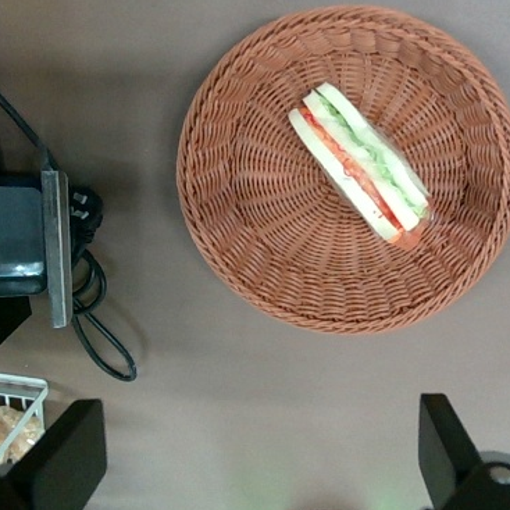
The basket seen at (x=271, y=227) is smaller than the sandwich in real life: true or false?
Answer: false
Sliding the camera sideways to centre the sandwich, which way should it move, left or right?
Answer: right
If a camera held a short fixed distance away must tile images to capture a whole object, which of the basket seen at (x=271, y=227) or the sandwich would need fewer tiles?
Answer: the sandwich
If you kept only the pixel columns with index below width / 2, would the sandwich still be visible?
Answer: no
